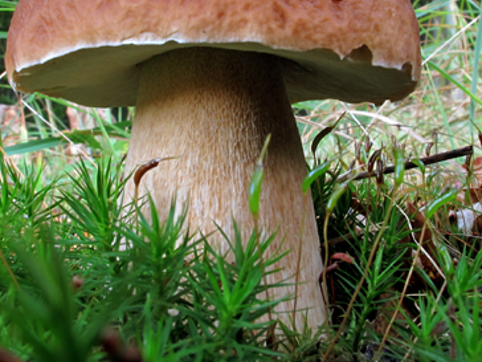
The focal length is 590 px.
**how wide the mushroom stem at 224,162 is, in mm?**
Approximately 60 mm

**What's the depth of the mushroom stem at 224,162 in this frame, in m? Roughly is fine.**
Approximately 0.21 m

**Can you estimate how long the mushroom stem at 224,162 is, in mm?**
Approximately 113 mm

